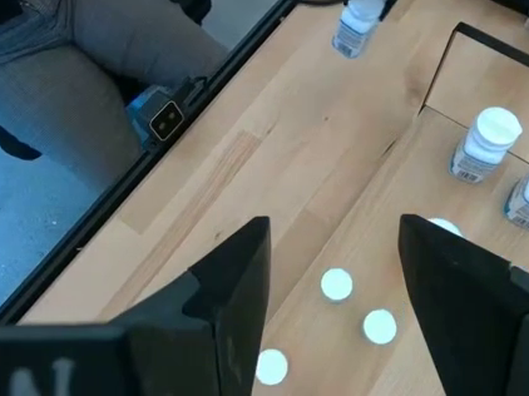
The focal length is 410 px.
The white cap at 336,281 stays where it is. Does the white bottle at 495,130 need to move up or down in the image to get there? Down
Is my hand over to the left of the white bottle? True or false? True
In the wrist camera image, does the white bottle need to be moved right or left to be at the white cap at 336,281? Left
